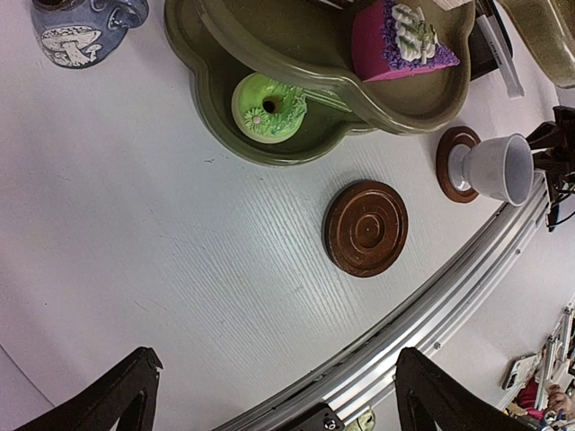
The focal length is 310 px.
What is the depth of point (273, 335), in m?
0.32
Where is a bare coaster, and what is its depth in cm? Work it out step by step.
Pixel: (366, 228)
Edges: (344, 271), (387, 185)
Apparent span = √((387 − 344)² + (271 − 185)²) = 96 px
Actual span ≈ 10.8 cm
Distance = focal length × actual span ÷ apparent span = 310 × 10.8 ÷ 96 = 34.9 cm
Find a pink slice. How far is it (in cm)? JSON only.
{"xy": [395, 39], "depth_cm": 14.2}
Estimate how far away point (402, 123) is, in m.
0.18
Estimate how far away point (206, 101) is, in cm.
25.8
